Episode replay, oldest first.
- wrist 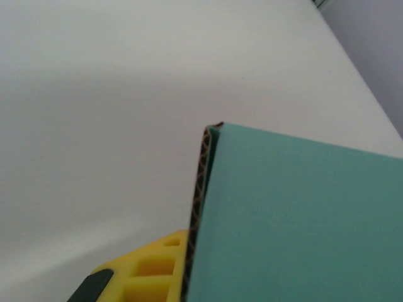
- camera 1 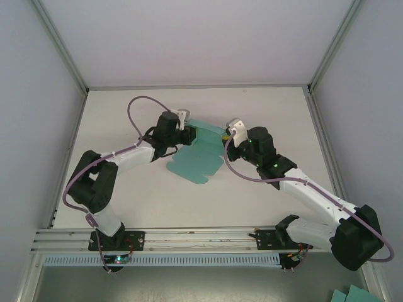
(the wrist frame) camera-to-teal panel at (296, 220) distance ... 5.1 cm.
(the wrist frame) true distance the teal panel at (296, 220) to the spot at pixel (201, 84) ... 27.0 cm.
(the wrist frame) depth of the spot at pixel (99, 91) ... 23.5 cm.
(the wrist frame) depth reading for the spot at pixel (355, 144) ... 41.5 cm.
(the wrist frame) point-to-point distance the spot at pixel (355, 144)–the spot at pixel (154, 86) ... 35.2 cm.
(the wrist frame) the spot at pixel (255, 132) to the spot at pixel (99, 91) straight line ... 21.5 cm.
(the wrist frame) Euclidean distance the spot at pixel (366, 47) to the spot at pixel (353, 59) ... 3.4 cm.
